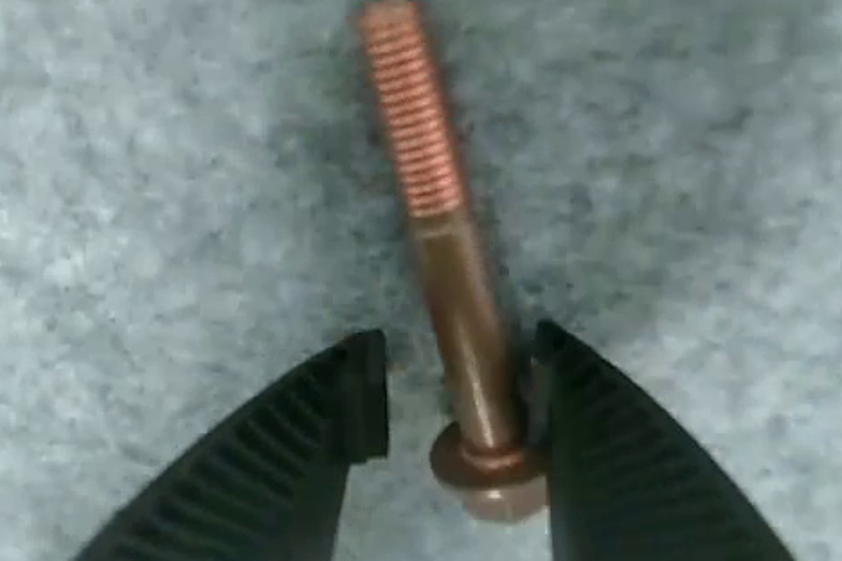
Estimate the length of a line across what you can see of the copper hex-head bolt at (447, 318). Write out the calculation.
Real span ≈ 7.0 cm
Edge pixels: (365, 7), (501, 519)
Apparent span = √((501 - 365)² + (519 - 7)²) = 530 px
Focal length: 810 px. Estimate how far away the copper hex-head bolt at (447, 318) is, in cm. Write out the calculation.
Depth = focal length × real span / apparent span = 810 × 7.0 / 530 = 10.7 cm
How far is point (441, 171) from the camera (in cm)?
10.3
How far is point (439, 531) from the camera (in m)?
0.139
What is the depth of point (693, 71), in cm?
10.7
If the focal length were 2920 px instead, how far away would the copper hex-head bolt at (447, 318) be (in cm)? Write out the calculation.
Depth = focal length × real span / apparent span = 2920 × 7.0 / 530 = 38.6 cm
